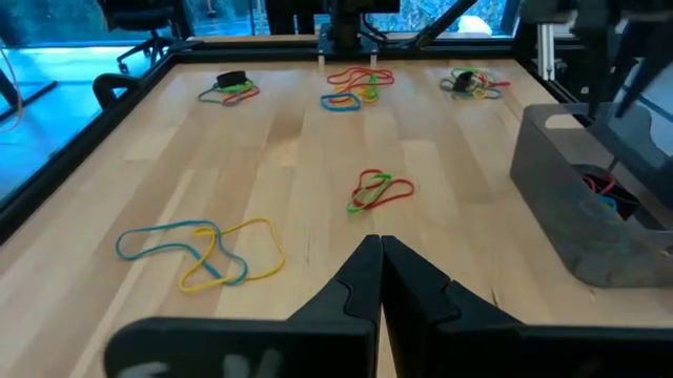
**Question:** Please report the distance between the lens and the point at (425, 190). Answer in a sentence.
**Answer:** Seen from the camera, the point at (425, 190) lies at a depth of 0.401 metres.

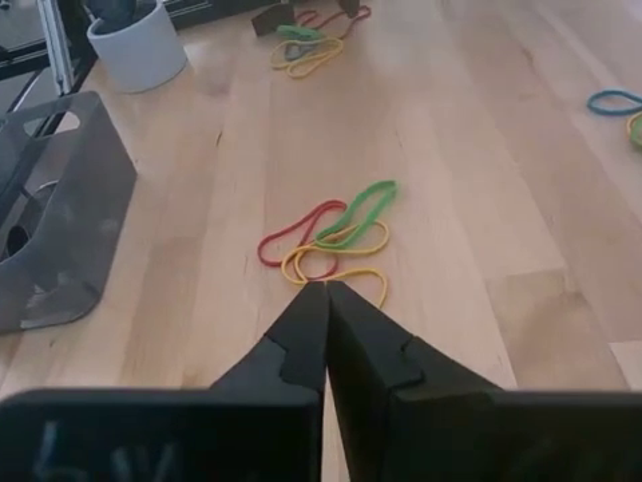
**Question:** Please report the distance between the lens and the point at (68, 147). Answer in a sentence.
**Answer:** Seen from the camera, the point at (68, 147) lies at a depth of 0.395 metres.

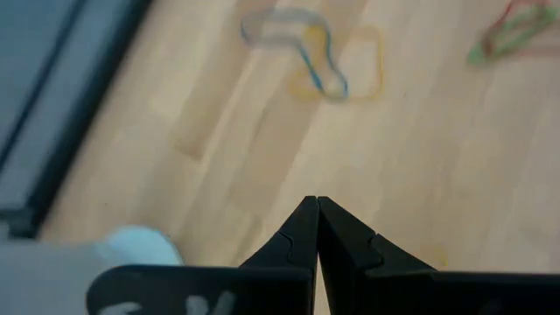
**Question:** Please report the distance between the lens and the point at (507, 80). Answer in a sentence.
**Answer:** Seen from the camera, the point at (507, 80) lies at a depth of 0.264 metres.

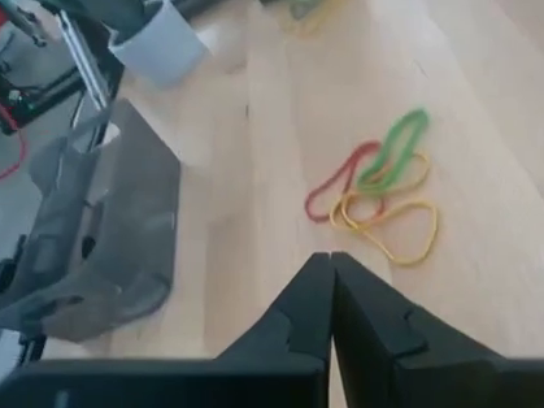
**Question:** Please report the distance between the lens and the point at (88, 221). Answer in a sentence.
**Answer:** Seen from the camera, the point at (88, 221) lies at a depth of 0.461 metres.

